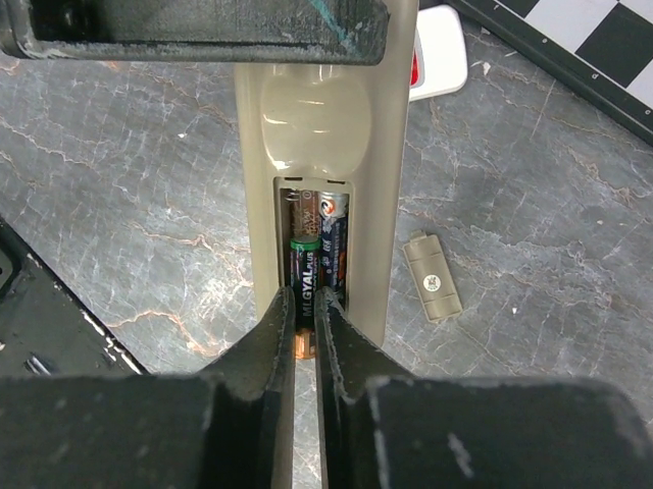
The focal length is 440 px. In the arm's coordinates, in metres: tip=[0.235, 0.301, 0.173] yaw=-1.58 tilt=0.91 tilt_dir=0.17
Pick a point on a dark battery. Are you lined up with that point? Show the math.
Dark battery: at (302, 245)
Spot straight below the gripper: (361, 270)
Offset right in the image ≈ 0.003 m
Offset up in the image ≈ 0.017 m
Image right, in the arm's axes = (cos(yaw), sin(yaw)) = (cos(-1.58), sin(-1.58)) = (-0.009, -1.000)
Image up, in the arm's axes = (-sin(yaw), cos(yaw)) = (1.000, -0.009)
Move = offset right × image right + offset up × image up = 0.003 × (-0.009, -1.000) + 0.017 × (1.000, -0.009) = (0.017, -0.003) m
New position = tip + move = (0.235, 0.301) + (0.017, -0.003) = (0.252, 0.298) m
Length of the move = √(0.017² + (-0.003)²) = 0.017 m
Lined up (within 0.02 m)? 0.017 < 0.02, so yes
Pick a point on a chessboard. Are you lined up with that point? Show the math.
Chessboard: at (648, 55)
Spot straight below the gripper: (361, 270)
Offset right in the image ≈ 0.167 m
Offset up in the image ≈ 0.125 m
Image right, in the arm's axes = (cos(yaw), sin(yaw)) = (cos(-1.58), sin(-1.58)) = (-0.009, -1.000)
Image up, in the arm's axes = (-sin(yaw), cos(yaw)) = (1.000, -0.009)
Move = offset right × image right + offset up × image up = 0.167 × (-0.009, -1.000) + 0.125 × (1.000, -0.009) = (0.123, -0.168) m
New position = tip + move = (0.235, 0.301) + (0.123, -0.168) = (0.358, 0.133) m
Length of the move = √(0.123² + (-0.168)²) = 0.208 m
Lined up (within 0.02 m)? 0.208 ≥ 0.02, so no
